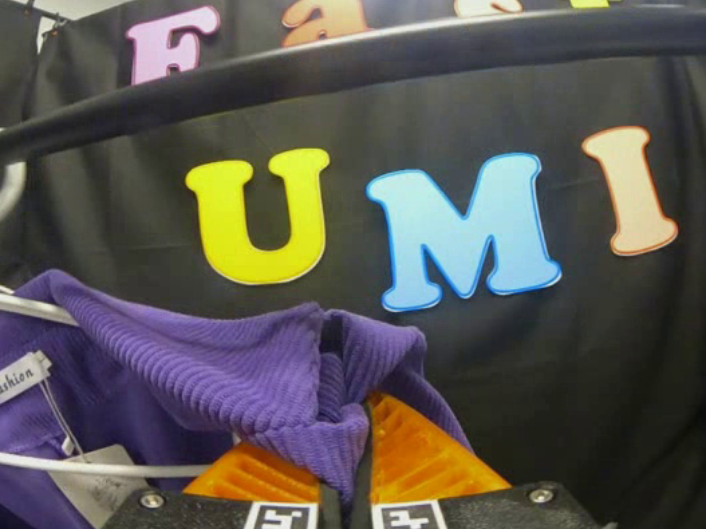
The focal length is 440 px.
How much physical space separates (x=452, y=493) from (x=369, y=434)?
0.03 meters

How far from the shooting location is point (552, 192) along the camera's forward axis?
0.79m

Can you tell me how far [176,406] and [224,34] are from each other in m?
1.03

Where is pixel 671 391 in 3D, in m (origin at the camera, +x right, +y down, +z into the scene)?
(0.739, 0.386, 0.769)

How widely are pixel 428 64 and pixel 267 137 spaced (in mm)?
817

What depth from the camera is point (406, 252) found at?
2.726 feet

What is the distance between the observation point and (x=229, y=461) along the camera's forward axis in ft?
0.32

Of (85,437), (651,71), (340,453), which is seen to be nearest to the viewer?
(340,453)

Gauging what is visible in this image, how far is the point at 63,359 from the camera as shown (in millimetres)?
169

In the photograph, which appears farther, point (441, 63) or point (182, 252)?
point (182, 252)

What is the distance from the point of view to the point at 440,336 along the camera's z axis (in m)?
0.82

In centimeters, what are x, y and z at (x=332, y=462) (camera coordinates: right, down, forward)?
(-0.5, 5.7, 9.7)

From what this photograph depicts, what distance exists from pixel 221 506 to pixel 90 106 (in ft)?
0.48

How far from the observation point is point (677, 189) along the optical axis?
2.470 feet

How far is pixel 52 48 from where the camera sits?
888 mm

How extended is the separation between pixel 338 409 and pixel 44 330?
0.492 ft

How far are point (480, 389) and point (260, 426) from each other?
0.81m

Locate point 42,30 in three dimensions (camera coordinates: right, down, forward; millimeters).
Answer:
(-1071, -834, 955)

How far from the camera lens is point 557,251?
796 mm

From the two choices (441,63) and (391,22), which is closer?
(441,63)

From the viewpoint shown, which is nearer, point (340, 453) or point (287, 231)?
point (340, 453)

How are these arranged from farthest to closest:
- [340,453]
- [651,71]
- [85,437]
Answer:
[651,71], [85,437], [340,453]

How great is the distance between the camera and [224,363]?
0.12 metres
